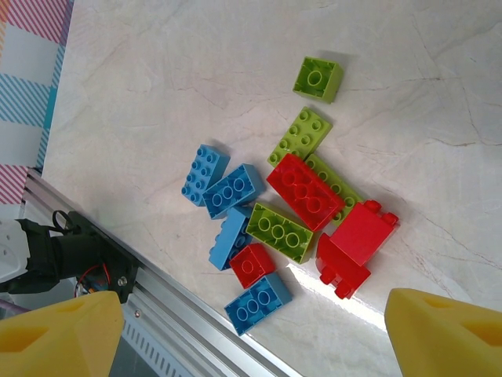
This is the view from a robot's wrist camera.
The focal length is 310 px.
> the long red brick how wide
Around 0.035 metres.
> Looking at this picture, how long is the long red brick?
Around 0.066 metres.
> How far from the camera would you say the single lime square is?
Around 0.274 metres.
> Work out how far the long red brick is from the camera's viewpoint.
Around 0.263 metres.
